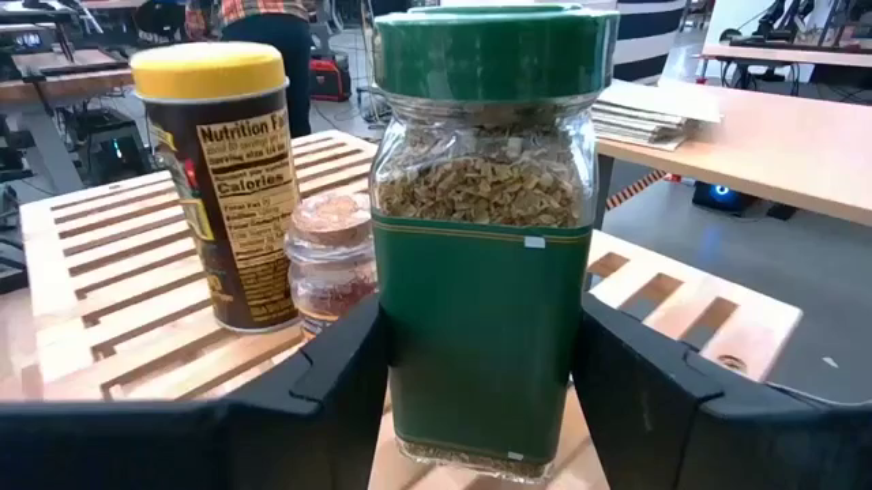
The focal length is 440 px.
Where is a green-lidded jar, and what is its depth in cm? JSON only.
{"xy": [495, 72], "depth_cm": 6.5}
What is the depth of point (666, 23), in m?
1.36
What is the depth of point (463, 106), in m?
0.07
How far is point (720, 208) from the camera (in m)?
2.30
